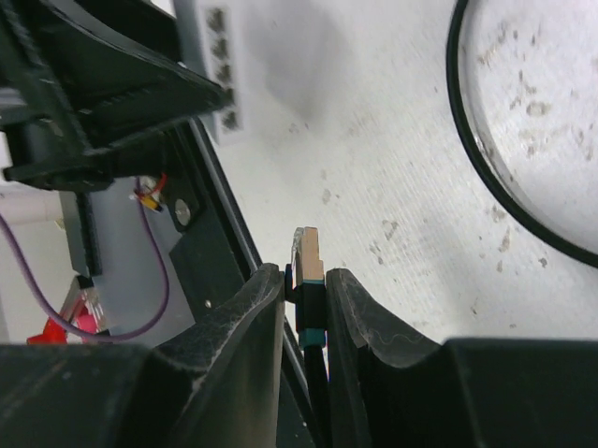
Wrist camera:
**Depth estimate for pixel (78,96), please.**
206 millimeters or so.

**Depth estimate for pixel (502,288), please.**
219 millimeters or so.

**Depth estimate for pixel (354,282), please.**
121 millimeters or so.

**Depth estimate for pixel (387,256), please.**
275 millimeters or so.

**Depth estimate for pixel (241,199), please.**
392 millimeters or so.

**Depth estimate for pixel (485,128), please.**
213 millimeters or so.

